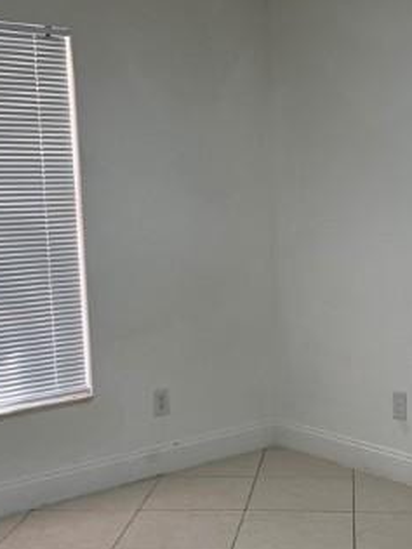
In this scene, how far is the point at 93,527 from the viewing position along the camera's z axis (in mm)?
3600

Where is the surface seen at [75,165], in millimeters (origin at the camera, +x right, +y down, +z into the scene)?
(-547, -456, 3890)

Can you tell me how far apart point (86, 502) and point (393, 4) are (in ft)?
8.22

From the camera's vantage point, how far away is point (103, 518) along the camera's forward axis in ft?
12.1

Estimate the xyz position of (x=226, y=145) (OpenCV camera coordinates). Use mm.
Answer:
(105, -615, 4326)

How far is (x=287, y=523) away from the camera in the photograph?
3526 mm

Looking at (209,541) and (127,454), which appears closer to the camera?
(209,541)

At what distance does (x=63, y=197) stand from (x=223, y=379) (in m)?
1.21

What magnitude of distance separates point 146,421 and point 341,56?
74.4 inches

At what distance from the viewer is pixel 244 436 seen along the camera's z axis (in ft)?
14.7

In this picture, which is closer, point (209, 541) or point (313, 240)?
point (209, 541)

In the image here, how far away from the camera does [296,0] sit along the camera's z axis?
4252 mm

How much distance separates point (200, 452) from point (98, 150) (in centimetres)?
152

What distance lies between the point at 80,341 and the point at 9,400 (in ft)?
1.31

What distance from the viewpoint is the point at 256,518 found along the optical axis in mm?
3600

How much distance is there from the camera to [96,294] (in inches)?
156

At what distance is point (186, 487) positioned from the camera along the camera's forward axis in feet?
13.2

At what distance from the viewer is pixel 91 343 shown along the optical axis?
396 centimetres

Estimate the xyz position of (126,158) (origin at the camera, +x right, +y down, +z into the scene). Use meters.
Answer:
(-0.35, -0.50, 4.01)

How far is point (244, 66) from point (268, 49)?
17 cm
